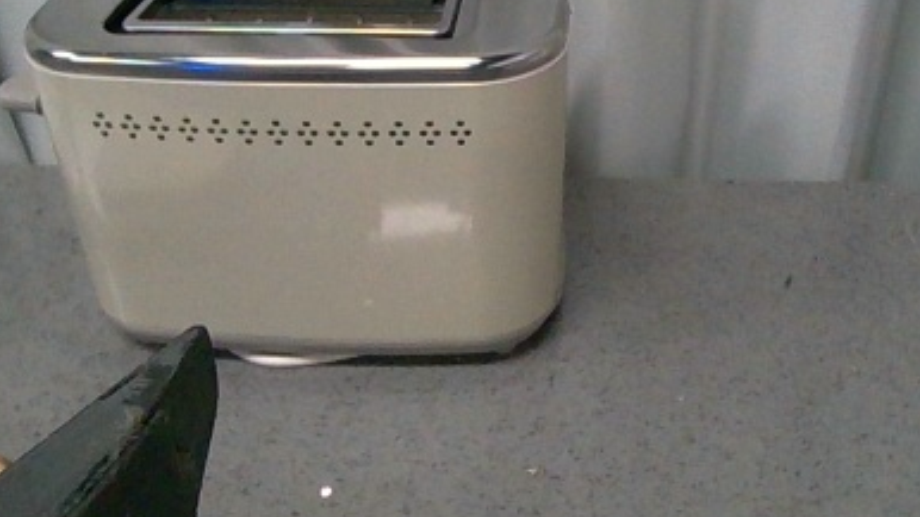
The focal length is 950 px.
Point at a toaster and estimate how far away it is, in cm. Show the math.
Pixel: (308, 129)
Endpoints: (56, 145), (563, 154)
Span in pixels = sqrt((563 - 56)^2 + (154 - 145)^2) = 507 px
Real span ≈ 23.6 cm
Depth = focal length * real span / span in pixels = 950 * 23.6 / 507 = 44.2 cm
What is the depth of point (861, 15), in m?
0.589
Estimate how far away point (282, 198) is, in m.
0.437
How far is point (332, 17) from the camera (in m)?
0.439
